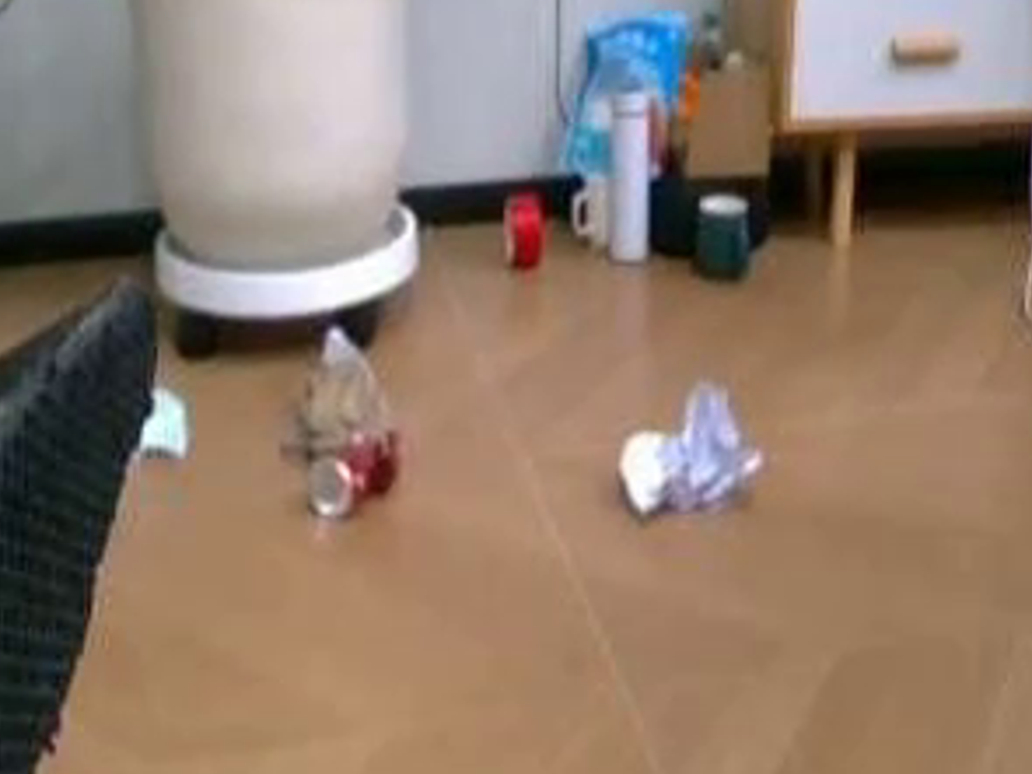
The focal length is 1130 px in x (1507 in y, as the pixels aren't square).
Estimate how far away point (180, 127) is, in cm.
156.7
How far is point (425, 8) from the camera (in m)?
2.10
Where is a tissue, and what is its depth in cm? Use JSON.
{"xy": [690, 460], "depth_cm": 127.8}
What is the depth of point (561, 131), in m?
2.20
